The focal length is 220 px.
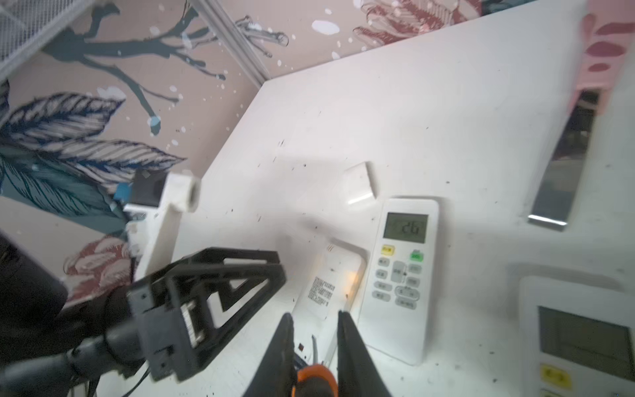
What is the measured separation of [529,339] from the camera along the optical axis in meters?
0.14

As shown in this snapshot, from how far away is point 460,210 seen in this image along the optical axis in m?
0.21

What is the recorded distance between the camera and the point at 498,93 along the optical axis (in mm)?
246

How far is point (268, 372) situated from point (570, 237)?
223mm

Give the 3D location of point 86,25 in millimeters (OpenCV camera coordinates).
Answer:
(-441, -303, 426)

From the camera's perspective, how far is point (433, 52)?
33.4 cm

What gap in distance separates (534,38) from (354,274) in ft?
1.07

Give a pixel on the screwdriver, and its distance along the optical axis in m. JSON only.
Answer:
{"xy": [315, 376], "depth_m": 0.074}

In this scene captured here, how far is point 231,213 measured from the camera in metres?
0.41

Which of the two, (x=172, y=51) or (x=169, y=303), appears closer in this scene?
(x=169, y=303)

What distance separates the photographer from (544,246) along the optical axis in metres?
0.17

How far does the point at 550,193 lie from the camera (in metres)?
0.17

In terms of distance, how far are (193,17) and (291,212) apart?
556 mm

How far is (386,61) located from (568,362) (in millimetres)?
401

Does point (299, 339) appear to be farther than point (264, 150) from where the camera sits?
No

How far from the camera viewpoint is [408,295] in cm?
18.4

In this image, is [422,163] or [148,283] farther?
[422,163]

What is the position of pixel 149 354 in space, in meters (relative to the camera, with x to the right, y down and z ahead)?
(-0.110, 0.098, 0.146)
